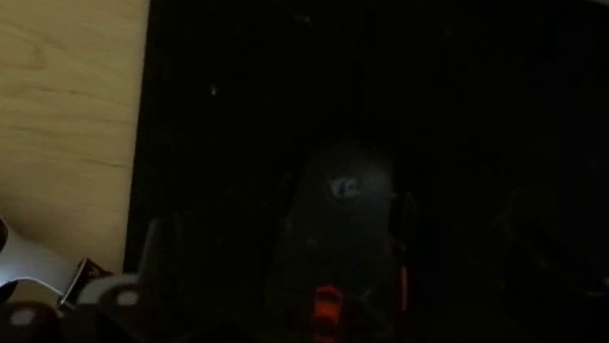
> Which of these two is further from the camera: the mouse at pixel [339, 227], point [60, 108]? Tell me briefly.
The more distant is point [60, 108].
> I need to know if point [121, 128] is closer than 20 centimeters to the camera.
Nope
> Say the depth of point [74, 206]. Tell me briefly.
I'd estimate 31.8 centimeters.
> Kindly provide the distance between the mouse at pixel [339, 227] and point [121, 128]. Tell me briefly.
Estimated: 12.3 centimeters.
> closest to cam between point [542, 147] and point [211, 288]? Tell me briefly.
Point [542, 147] is closer.
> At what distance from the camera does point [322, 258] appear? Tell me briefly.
Looks like 24.8 centimeters.
